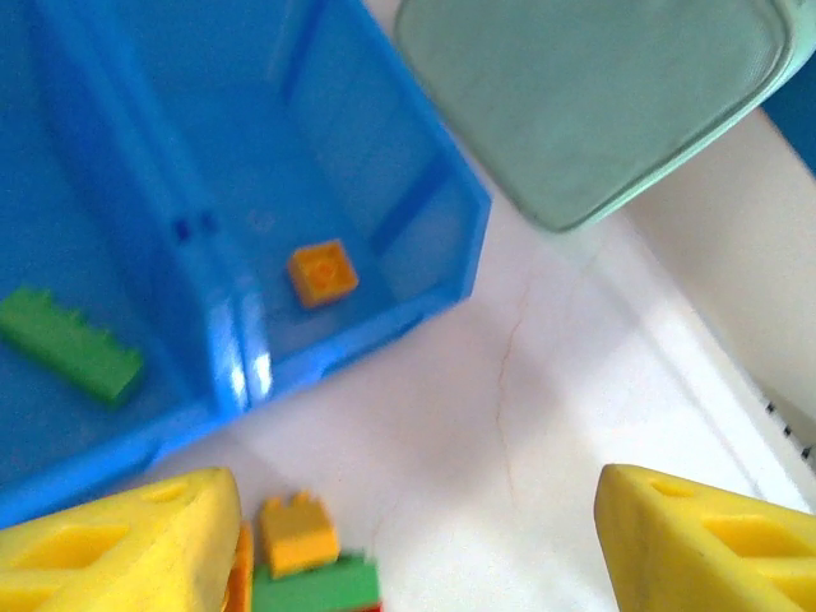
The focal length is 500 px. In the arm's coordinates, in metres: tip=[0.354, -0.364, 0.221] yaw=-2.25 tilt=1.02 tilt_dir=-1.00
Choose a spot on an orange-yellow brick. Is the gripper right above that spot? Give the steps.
Orange-yellow brick: at (298, 532)
Going straight down, the gripper lands at: (236, 543)
Gap right in the picture ≈ 0.024 m
Gap up in the picture ≈ 0.004 m
Picture right, in the arm's axes = (cos(yaw), sin(yaw)) = (cos(-2.25), sin(-2.25)) = (-0.628, -0.778)
Picture up, in the arm's axes = (-sin(yaw), cos(yaw)) = (0.778, -0.628)
Move = gap right × picture right + gap up × picture up = 0.024 × (-0.628, -0.778) + 0.004 × (0.778, -0.628) = (-0.012, -0.021) m
New position = tip + move = (0.354, -0.364) + (-0.012, -0.021) = (0.342, -0.385) m
Distance to move = √((-0.012)² + (-0.021)²) = 0.024 m
Lined up (within 0.02 m)? 0.024 ≥ 0.02, so no
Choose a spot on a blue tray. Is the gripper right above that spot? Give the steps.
Blue tray: at (301, 147)
Going straight down, the gripper lands at: (236, 543)
Gap right in the picture ≈ 0.004 m
Gap up in the picture ≈ 0.262 m
Picture right, in the arm's axes = (cos(yaw), sin(yaw)) = (cos(-2.25), sin(-2.25)) = (-0.628, -0.778)
Picture up, in the arm's axes = (-sin(yaw), cos(yaw)) = (0.778, -0.628)
Move = gap right × picture right + gap up × picture up = 0.004 × (-0.628, -0.778) + 0.262 × (0.778, -0.628) = (0.201, -0.168) m
New position = tip + move = (0.354, -0.364) + (0.201, -0.168) = (0.555, -0.532) m
Distance to move = √(0.201² + (-0.168)²) = 0.262 m
Lined up (within 0.02 m)? 0.262 ≥ 0.02, so no
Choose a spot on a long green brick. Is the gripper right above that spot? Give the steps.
Long green brick: at (52, 334)
Going straight down, the gripper lands at: (236, 543)
Gap right in the picture ≈ -0.098 m
Gap up in the picture ≈ 0.082 m
Picture right, in the arm's axes = (cos(yaw), sin(yaw)) = (cos(-2.25), sin(-2.25)) = (-0.628, -0.778)
Picture up, in the arm's axes = (-sin(yaw), cos(yaw)) = (0.778, -0.628)
Move = gap right × picture right + gap up × picture up = -0.098 × (-0.628, -0.778) + 0.082 × (0.778, -0.628) = (0.125, 0.025) m
New position = tip + move = (0.354, -0.364) + (0.125, 0.025) = (0.479, -0.339) m
Distance to move = √(0.125² + 0.025²) = 0.127 m
Lined up (within 0.02 m)? 0.127 ≥ 0.02, so no
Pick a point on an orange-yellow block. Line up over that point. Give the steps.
Orange-yellow block: at (321, 270)
Going straight down, the gripper lands at: (236, 543)
Gap right in the picture ≈ 0.027 m
Gap up in the picture ≈ 0.156 m
Picture right, in the arm's axes = (cos(yaw), sin(yaw)) = (cos(-2.25), sin(-2.25)) = (-0.628, -0.778)
Picture up, in the arm's axes = (-sin(yaw), cos(yaw)) = (0.778, -0.628)
Move = gap right × picture right + gap up × picture up = 0.027 × (-0.628, -0.778) + 0.156 × (0.778, -0.628) = (0.104, -0.119) m
New position = tip + move = (0.354, -0.364) + (0.104, -0.119) = (0.458, -0.483) m
Distance to move = √(0.104² + (-0.119)²) = 0.158 m
Already lined up (within 0.02 m)? 0.158 ≥ 0.02, so no
